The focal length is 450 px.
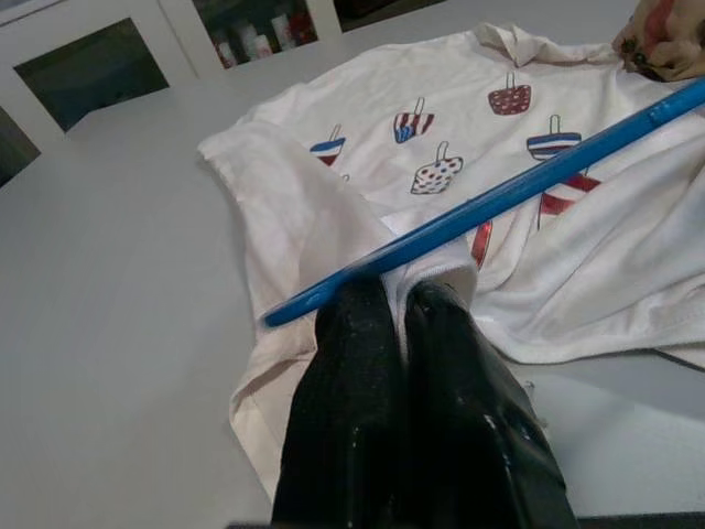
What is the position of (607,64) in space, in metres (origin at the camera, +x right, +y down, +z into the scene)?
(0.219, -0.173, 0.377)

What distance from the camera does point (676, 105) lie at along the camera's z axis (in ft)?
0.300

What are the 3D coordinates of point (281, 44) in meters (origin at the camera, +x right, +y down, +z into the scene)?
(-0.182, -0.564, 1.127)

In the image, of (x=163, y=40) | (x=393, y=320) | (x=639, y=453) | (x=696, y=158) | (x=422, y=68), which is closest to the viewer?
(x=393, y=320)

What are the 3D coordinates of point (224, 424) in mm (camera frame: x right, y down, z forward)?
(-64, 79, 222)

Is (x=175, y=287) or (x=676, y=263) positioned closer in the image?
(x=676, y=263)

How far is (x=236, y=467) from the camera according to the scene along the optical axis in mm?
203

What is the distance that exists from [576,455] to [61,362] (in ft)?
1.044

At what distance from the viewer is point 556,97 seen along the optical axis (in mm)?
359

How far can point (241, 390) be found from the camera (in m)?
0.217

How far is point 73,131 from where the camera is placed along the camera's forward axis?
0.810 meters

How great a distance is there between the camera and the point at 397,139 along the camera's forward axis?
1.269 feet

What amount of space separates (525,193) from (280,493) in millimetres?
70

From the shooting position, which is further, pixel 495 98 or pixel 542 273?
pixel 495 98

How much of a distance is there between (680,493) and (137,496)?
221 millimetres

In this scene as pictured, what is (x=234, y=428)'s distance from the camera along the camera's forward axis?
206mm

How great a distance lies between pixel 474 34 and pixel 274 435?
0.493 m

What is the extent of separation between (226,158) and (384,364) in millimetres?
421

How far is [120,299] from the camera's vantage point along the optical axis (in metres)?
0.342

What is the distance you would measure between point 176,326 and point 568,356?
23.1cm

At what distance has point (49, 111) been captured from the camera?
0.952 metres

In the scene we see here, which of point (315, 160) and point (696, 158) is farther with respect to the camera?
point (315, 160)

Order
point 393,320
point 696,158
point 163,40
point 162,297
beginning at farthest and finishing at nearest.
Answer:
point 163,40 > point 162,297 > point 696,158 > point 393,320
